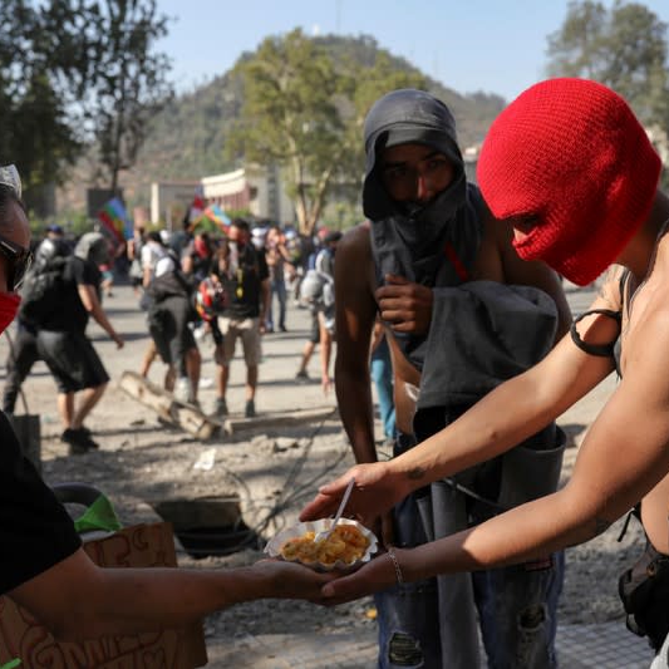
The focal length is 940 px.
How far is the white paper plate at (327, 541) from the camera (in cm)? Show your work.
Edges: (265, 546), (378, 545)
True size ≈ 28.1 cm
Apparent size = √((378 − 265)² + (546 − 545)²) = 113 px
Depth = focal length × true size / apparent size = 940 × 28.1 / 113 = 233.8 cm
